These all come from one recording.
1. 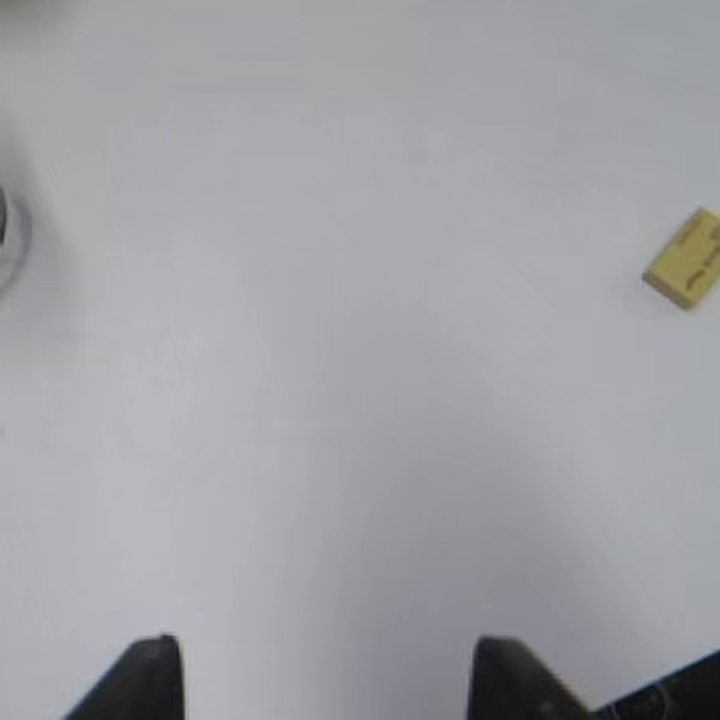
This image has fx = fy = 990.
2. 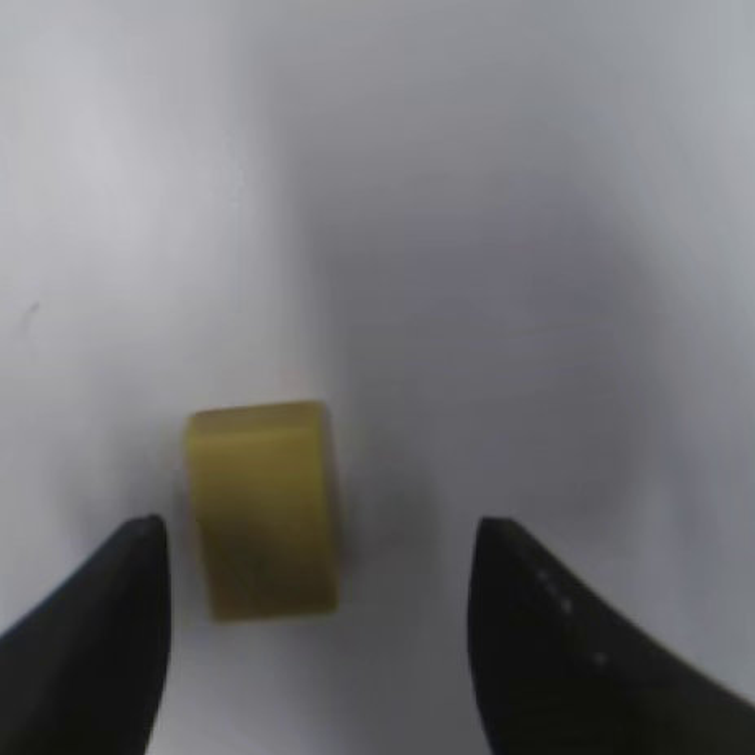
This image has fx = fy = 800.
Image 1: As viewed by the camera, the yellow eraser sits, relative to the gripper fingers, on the right.
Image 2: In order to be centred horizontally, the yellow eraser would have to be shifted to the right.
